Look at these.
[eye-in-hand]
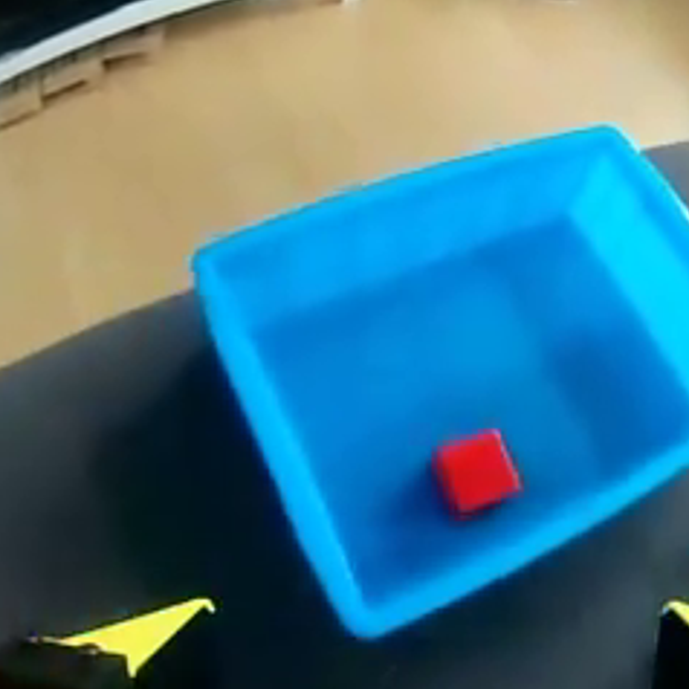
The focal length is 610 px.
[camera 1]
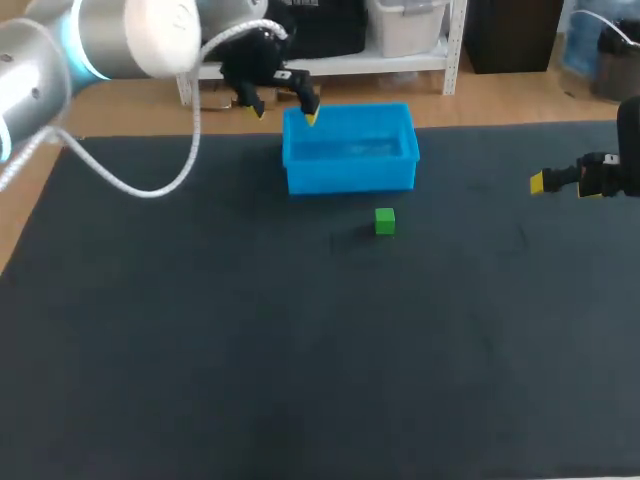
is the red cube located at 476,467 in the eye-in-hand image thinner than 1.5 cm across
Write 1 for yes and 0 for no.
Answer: 0
